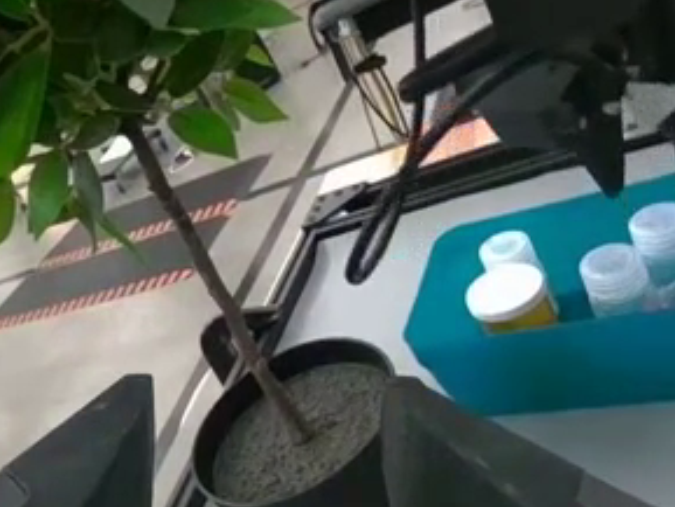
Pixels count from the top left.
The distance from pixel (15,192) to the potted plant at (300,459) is 7.9 inches.
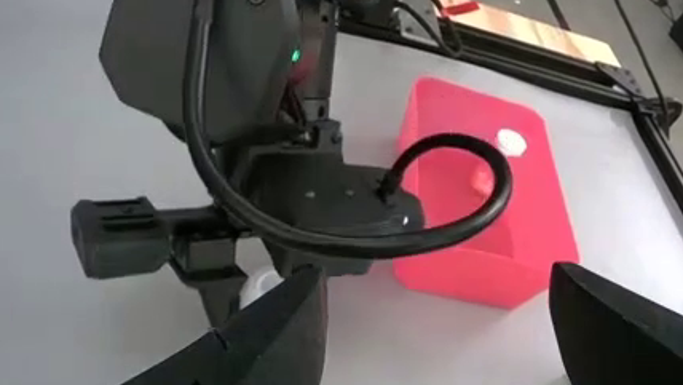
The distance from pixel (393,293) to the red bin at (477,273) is 2.5 inches.
